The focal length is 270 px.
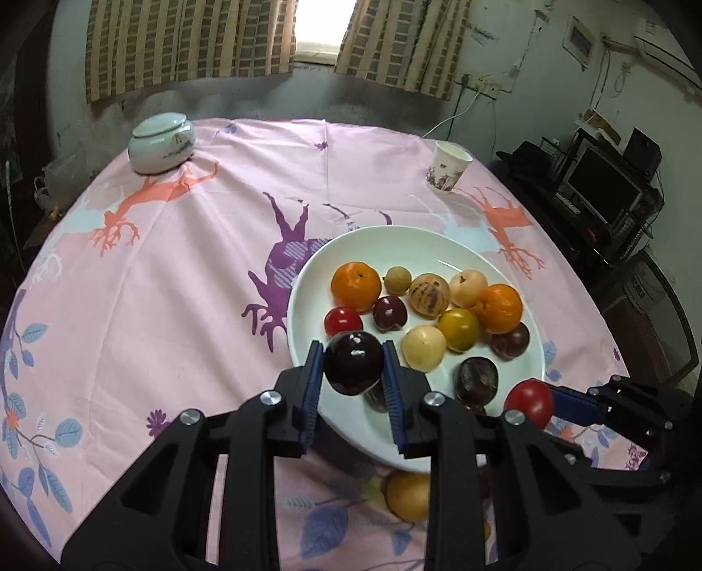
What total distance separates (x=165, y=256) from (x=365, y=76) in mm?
914

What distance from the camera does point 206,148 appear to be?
0.424 metres

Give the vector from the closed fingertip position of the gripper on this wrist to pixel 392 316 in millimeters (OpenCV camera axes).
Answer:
(36, -3, 97)

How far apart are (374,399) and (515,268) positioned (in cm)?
30.9

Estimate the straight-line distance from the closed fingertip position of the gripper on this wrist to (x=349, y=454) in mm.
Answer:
99

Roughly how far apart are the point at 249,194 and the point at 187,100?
0.892 m

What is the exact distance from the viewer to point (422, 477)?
0.141 meters

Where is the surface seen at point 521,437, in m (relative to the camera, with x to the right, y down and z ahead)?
(0.048, 0.044, 0.054)

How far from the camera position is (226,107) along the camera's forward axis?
83.5cm

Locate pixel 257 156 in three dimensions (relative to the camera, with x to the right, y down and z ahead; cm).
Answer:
(-16.3, -21.5, 41.9)

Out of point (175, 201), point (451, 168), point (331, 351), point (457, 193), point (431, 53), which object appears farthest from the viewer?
point (431, 53)

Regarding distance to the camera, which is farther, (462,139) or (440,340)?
(462,139)

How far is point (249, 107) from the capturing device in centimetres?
86.1

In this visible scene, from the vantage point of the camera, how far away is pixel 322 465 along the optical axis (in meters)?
0.157

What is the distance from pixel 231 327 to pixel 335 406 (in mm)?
113

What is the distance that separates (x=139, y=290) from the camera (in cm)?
21.3

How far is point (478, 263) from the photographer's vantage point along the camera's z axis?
298 mm

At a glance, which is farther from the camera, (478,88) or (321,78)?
(478,88)

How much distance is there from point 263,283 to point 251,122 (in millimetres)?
464

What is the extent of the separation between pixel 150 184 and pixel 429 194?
47.7 centimetres

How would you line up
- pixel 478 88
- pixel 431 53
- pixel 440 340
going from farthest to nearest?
pixel 478 88 → pixel 431 53 → pixel 440 340

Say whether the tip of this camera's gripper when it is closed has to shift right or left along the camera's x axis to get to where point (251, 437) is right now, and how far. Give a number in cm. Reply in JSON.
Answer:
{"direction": "left", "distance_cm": 2.7}

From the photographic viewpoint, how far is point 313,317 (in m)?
0.222

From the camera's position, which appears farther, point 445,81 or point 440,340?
point 445,81

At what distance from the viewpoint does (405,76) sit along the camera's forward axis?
0.730m

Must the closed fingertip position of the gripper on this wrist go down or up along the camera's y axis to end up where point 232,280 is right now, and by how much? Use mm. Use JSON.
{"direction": "up", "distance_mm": 34}

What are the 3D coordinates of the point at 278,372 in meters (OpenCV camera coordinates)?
(-0.057, 0.073, 0.198)
